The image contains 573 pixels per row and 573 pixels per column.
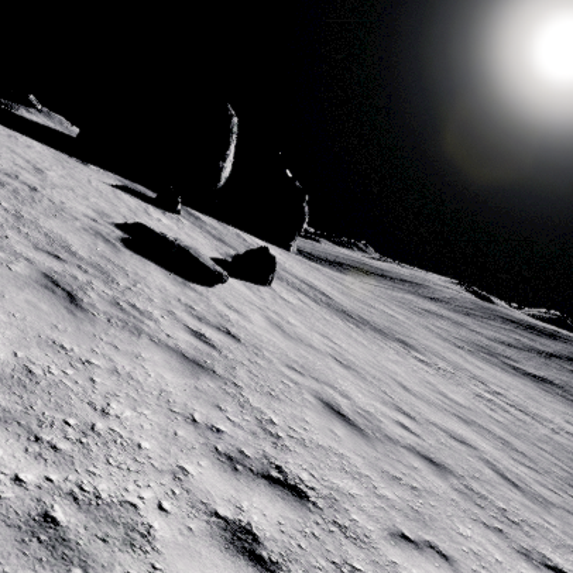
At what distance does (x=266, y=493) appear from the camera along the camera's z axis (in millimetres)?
3614

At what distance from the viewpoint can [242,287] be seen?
13455 mm

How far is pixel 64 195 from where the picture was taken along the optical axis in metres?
11.5

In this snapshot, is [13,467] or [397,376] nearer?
[13,467]

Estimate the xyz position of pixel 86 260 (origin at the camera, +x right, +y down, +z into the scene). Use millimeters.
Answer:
(-3113, -349, 7313)

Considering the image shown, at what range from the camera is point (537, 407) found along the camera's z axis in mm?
21961

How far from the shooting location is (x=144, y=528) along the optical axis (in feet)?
8.42

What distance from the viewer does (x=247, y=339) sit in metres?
8.17

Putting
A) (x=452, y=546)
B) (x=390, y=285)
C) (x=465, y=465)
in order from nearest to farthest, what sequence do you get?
(x=452, y=546), (x=465, y=465), (x=390, y=285)

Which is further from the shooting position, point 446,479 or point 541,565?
point 446,479

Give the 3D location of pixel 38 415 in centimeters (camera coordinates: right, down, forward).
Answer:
(-171, 91, 310)

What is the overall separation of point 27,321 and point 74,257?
292cm

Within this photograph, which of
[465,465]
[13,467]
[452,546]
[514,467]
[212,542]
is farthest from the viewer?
[514,467]

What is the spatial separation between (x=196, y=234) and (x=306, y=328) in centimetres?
827

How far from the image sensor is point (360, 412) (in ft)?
24.7

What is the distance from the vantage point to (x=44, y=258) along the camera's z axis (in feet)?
20.7

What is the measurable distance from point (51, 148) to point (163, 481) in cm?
1967

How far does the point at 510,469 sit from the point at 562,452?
726 cm

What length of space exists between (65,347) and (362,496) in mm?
3307

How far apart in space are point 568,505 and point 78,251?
1060cm

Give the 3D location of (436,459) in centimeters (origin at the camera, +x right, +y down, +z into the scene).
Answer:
(253, 293, 719)

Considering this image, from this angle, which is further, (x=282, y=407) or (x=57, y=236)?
(x=57, y=236)

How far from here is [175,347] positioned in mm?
5786
